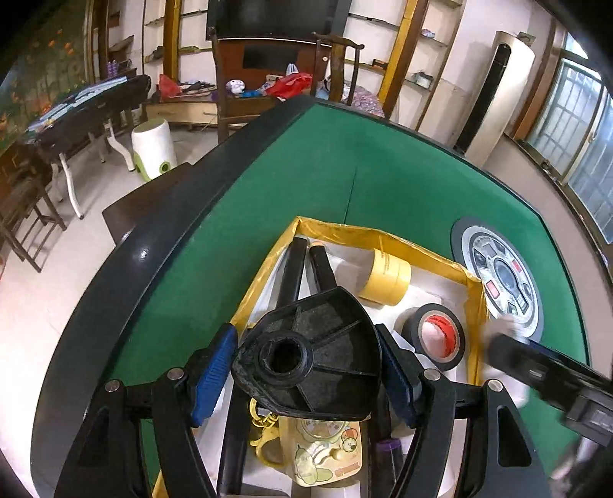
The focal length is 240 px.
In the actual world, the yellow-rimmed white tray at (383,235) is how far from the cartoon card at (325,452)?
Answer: About 15.4 centimetres, straight-line.
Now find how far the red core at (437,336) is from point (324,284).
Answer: Around 10.5 centimetres, point to point.
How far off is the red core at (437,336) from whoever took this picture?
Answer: The depth is 16.4 centimetres.
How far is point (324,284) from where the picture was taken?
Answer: The depth is 17.0 centimetres.
